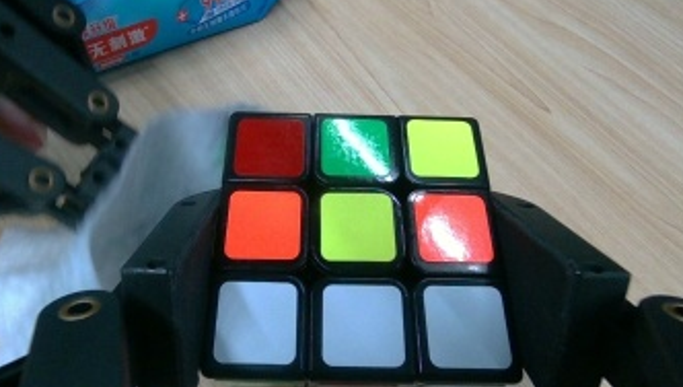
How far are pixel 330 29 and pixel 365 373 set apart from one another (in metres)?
0.233

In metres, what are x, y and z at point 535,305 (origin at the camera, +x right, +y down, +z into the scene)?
(0.030, 0.018, 0.072)

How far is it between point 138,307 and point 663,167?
273 mm

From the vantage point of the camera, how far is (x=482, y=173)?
0.285 ft

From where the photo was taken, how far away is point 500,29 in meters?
0.286

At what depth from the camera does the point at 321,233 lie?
0.077m

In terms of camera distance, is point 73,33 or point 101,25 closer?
point 73,33

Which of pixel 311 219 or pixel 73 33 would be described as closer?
pixel 311 219

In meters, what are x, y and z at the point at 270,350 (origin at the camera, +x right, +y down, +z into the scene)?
(-0.011, 0.024, 0.068)

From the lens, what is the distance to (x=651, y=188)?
0.784 feet

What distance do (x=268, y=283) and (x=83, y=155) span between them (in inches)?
6.71

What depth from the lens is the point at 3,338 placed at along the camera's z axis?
0.158m

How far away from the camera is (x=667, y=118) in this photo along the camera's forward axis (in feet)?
0.872

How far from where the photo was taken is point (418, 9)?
28.6cm

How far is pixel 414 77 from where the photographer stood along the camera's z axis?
0.839 ft

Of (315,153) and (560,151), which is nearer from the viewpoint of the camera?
(315,153)

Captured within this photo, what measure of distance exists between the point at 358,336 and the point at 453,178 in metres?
0.035

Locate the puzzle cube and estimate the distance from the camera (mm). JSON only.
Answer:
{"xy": [361, 243], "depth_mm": 77}
